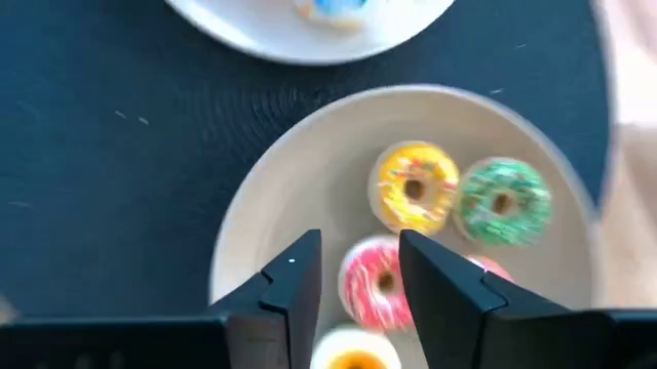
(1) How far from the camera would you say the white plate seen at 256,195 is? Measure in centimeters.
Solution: Maybe 17.6 cm.
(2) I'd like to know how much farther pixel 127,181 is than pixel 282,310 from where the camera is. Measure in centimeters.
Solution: That's about 12.0 cm.
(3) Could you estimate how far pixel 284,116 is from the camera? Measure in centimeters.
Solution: Around 18.8 cm.
